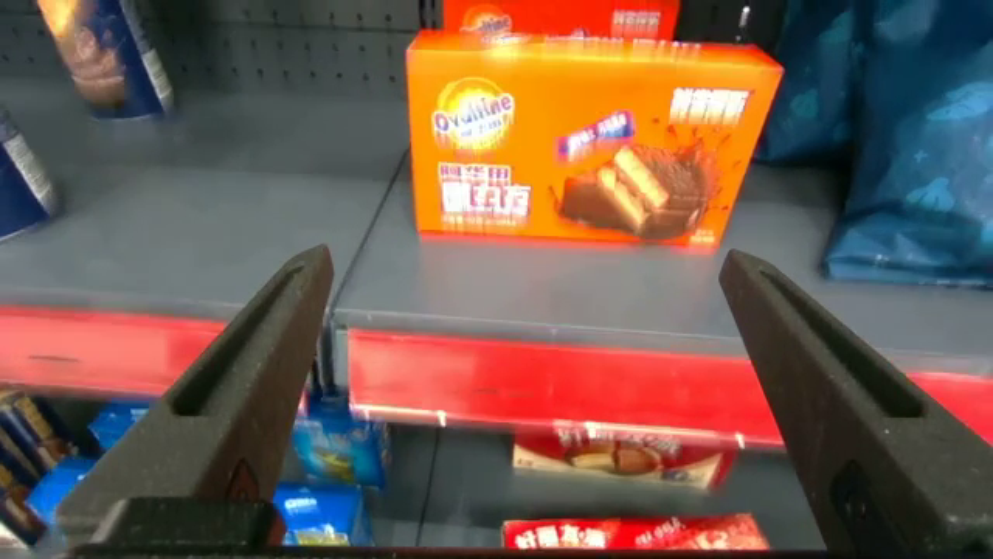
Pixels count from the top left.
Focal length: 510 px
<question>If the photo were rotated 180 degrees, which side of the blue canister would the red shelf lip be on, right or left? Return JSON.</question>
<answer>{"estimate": "left"}</answer>
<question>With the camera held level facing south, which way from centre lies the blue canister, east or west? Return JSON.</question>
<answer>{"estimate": "east"}</answer>
